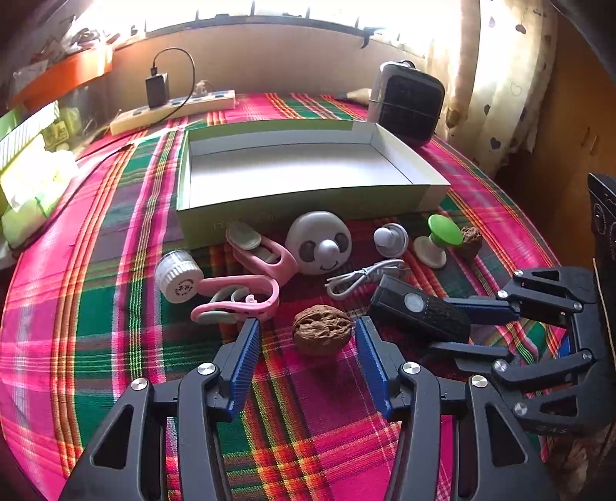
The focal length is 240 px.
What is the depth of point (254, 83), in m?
0.469
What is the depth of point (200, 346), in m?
0.115
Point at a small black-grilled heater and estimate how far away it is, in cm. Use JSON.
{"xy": [408, 104], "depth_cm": 27.5}
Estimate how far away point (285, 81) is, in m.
0.488
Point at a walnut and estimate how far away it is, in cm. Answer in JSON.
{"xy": [322, 333], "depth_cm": 10.8}
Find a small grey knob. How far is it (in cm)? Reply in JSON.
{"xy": [391, 241], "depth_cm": 15.9}
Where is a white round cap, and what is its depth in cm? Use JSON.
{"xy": [177, 270], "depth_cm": 11.2}
